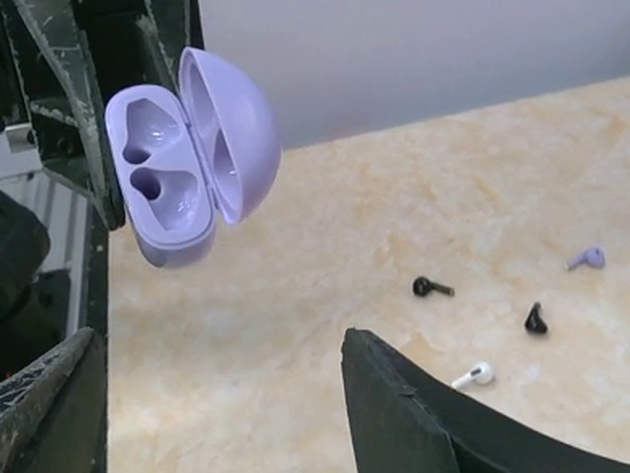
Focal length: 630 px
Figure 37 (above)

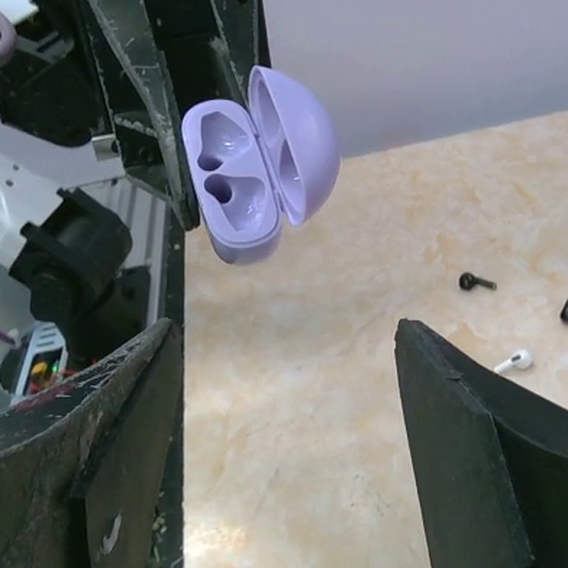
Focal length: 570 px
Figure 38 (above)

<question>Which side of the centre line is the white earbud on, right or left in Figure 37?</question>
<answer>Right.</answer>
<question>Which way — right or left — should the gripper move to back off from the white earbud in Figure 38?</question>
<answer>Left.</answer>
